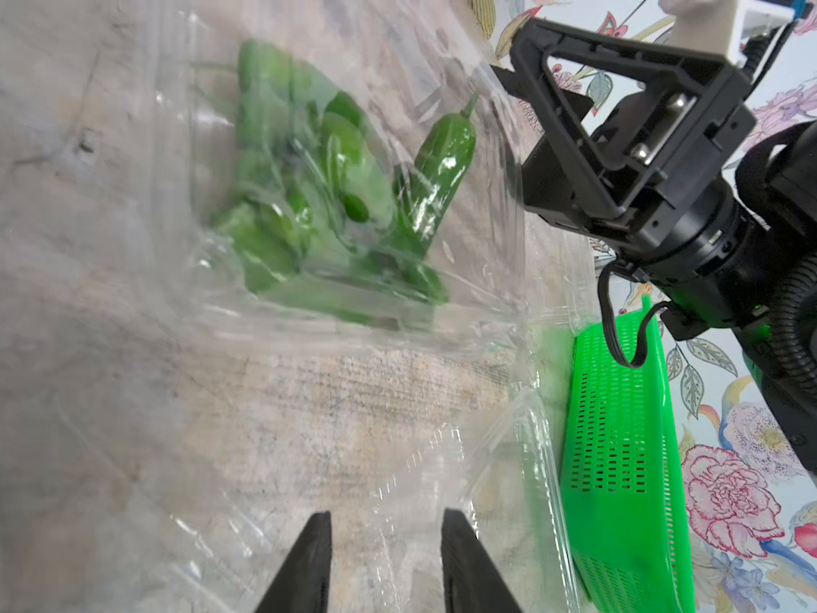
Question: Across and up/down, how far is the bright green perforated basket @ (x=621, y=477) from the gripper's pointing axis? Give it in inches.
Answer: right: 8.8in, down: 7.8in

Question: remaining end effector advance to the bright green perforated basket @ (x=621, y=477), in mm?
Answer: 194mm

